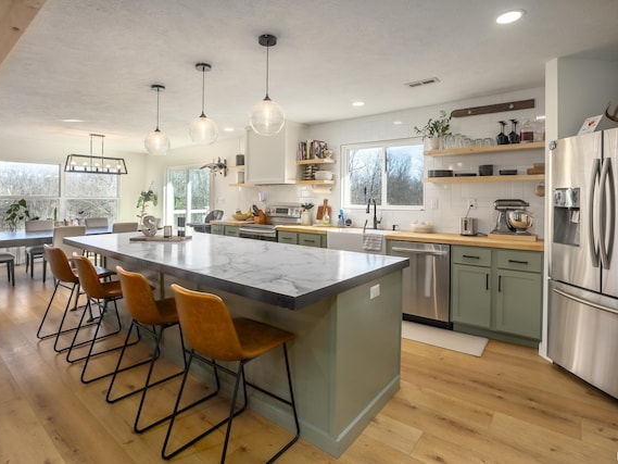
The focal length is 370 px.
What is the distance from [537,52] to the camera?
9.24ft

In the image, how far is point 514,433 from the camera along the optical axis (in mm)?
2039

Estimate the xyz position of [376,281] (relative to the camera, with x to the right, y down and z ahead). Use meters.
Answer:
(0.39, 0.29, 2.16)

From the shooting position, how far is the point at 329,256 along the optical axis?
2484mm

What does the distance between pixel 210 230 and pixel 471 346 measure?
4.25 metres

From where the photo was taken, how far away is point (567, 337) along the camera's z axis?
2.70 m

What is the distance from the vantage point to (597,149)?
2.48m

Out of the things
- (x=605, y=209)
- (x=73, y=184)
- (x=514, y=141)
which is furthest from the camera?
(x=73, y=184)

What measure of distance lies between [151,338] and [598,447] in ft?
10.1

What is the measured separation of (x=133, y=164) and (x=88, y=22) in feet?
21.9

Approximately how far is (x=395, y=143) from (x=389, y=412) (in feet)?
10.9

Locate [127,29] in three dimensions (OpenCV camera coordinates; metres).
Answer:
(-1.21, -1.34, 2.45)

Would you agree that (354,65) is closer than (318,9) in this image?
No

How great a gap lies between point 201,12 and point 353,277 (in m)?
1.82

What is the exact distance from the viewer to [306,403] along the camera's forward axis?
1.95 meters

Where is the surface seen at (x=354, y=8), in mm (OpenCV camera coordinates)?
(268, -1315, 2179)

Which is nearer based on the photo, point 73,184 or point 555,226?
point 555,226

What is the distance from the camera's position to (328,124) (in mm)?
5249

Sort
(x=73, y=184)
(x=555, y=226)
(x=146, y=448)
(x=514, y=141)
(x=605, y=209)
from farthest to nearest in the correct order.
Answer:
1. (x=73, y=184)
2. (x=514, y=141)
3. (x=555, y=226)
4. (x=605, y=209)
5. (x=146, y=448)

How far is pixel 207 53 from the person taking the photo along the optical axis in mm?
2826

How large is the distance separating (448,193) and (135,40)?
3.36m

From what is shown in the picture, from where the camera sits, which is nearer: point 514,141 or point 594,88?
point 594,88

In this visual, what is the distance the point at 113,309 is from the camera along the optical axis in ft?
12.1
